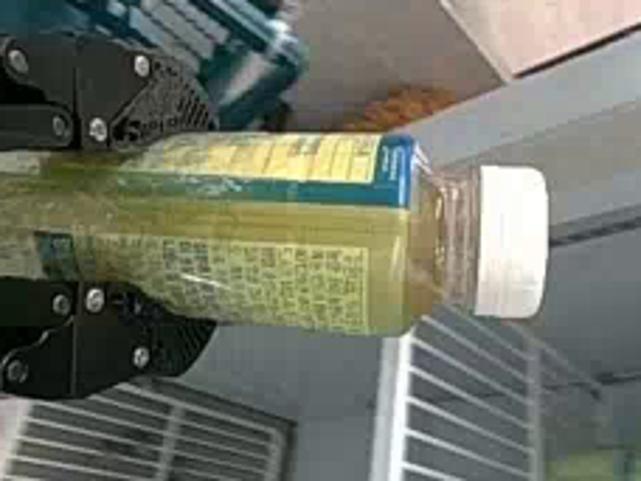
- pixel <319, 257> distance to camera: 14 cm
- pixel <127, 263> range from camera: 16 cm
- pixel <299, 454> camera range: 83 cm
- pixel <425, 234> or pixel <276, 440> farther away: pixel <276, 440>
